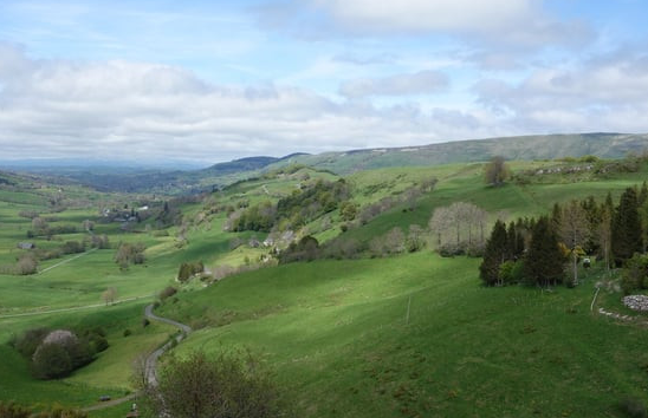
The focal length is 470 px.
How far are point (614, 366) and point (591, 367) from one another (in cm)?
170

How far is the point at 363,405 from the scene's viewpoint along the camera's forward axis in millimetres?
45569

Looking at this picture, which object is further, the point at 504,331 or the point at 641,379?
the point at 504,331

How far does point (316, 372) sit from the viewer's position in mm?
59454

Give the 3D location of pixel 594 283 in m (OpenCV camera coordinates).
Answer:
(34.51, 9.60, 59.16)

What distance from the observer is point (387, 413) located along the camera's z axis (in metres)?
42.4

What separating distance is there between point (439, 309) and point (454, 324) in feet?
27.5

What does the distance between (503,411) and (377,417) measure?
36.4 feet

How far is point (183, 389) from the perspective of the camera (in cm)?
3014

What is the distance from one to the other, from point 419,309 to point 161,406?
153 feet

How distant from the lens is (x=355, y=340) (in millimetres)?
67942

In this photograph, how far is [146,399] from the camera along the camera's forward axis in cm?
3790

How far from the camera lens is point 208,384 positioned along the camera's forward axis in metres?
30.2

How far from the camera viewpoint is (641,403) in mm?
32173

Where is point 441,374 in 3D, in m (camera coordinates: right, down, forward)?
(11.61, 16.32, 46.50)

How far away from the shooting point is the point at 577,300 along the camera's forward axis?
54812 millimetres

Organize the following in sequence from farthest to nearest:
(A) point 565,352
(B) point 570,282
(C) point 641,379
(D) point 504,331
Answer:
(B) point 570,282 > (D) point 504,331 > (A) point 565,352 > (C) point 641,379

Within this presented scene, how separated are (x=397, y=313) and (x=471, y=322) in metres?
19.2

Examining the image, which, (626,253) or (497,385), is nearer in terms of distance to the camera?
(497,385)

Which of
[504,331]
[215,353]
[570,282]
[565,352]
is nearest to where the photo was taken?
[565,352]

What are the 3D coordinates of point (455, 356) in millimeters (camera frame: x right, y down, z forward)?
(13903, 15464, 49589)

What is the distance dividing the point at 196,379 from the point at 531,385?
2725 cm
